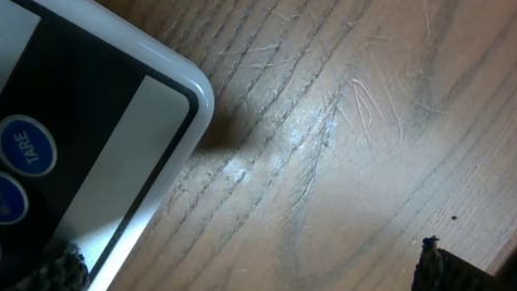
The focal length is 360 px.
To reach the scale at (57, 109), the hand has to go left.
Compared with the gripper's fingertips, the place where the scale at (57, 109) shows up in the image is higher.
